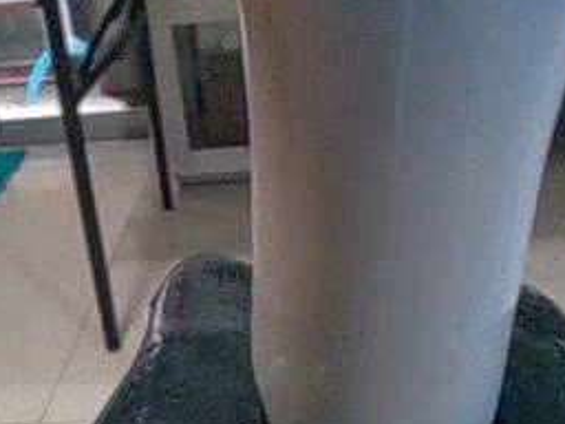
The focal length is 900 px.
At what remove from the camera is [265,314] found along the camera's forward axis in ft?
0.21

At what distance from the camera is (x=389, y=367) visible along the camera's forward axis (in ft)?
0.20

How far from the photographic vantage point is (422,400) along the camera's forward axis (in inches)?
2.48

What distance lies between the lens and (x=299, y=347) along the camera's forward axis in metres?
0.06

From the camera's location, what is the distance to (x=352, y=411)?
63 millimetres

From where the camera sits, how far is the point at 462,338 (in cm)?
6.2

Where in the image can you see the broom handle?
[416,135]
